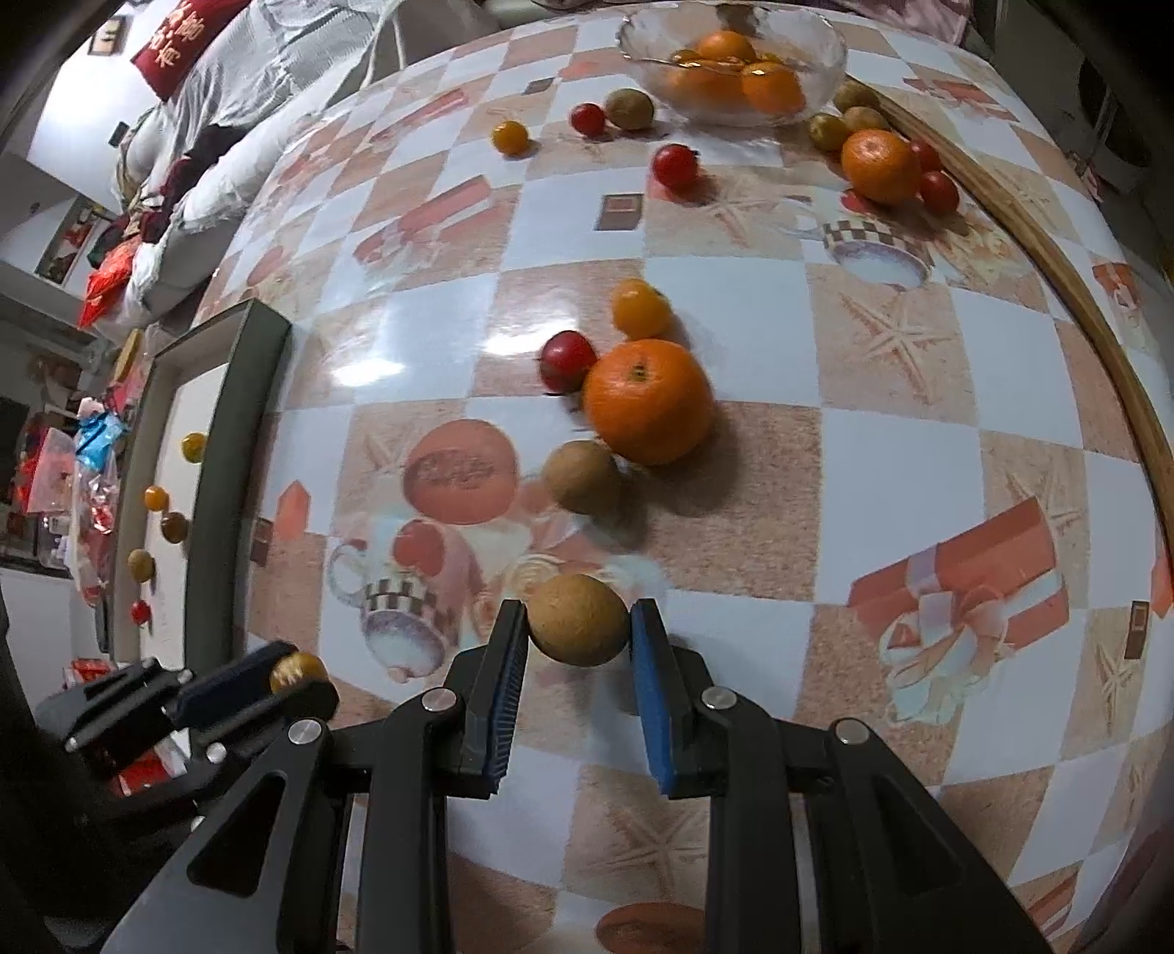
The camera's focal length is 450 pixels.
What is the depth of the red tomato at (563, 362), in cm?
15.2
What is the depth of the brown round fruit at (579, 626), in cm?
11.8
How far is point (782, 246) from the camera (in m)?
0.15
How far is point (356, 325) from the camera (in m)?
0.21
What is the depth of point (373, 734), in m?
0.07
